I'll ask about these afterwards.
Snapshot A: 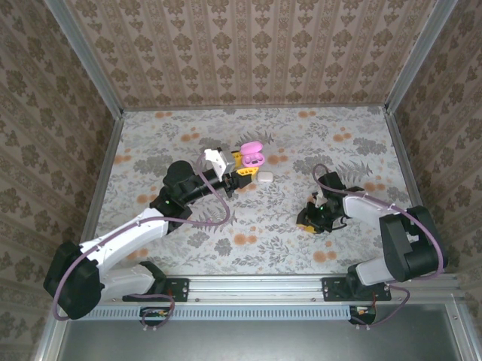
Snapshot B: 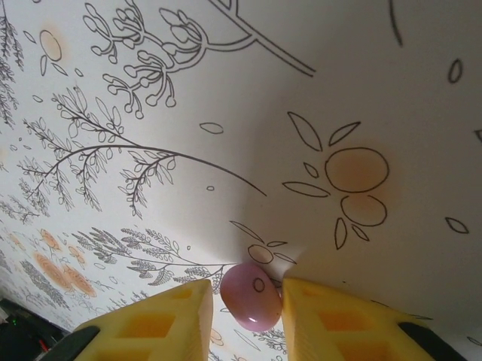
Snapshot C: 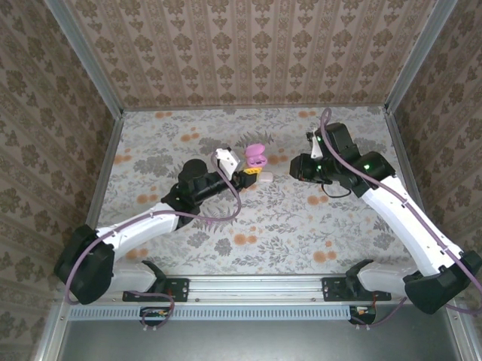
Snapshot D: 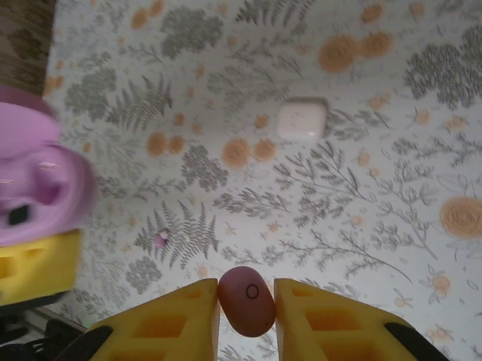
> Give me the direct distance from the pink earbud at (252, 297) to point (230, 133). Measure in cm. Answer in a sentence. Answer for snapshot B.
My estimate is 5 cm.
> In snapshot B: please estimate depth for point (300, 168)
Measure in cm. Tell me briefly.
7 cm, roughly.
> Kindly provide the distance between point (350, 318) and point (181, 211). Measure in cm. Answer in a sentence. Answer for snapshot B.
My estimate is 6 cm.
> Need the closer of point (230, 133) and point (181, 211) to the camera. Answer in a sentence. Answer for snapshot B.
Point (230, 133) is nearer.
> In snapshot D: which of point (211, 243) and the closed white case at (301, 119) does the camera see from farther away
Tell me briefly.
Point (211, 243), by depth.
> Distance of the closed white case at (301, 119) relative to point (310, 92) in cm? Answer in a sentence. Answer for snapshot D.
The distance is about 5 cm.
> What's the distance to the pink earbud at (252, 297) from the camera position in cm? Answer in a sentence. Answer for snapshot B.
The camera is 9 cm from the pink earbud at (252, 297).
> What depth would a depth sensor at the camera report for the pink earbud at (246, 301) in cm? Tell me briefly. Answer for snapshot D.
Looks like 8 cm.
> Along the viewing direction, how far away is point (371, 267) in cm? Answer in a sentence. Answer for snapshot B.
That's 7 cm.
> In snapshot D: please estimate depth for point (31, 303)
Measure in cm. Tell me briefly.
14 cm, roughly.
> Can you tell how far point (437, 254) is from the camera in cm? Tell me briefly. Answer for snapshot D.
28 cm, roughly.
